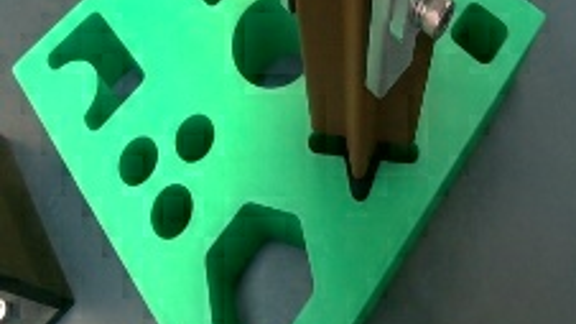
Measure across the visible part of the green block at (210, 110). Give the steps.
True span ≈ 23.5 cm
Endpoints: (67, 18), (410, 238)
Span in the image = √((410 - 67)² + (238 - 18)²) = 407 px
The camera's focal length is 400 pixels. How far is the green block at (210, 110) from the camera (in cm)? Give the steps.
Distance from the camera = focal length × true span / span in the image = 400 × 23.5 / 407 = 23.1 cm
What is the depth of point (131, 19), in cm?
25.2
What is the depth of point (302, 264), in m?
0.23
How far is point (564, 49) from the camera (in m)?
0.27
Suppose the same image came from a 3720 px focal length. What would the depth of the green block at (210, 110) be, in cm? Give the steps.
Distance from the camera = focal length × true span / span in the image = 3720 × 23.5 / 407 = 214.8 cm
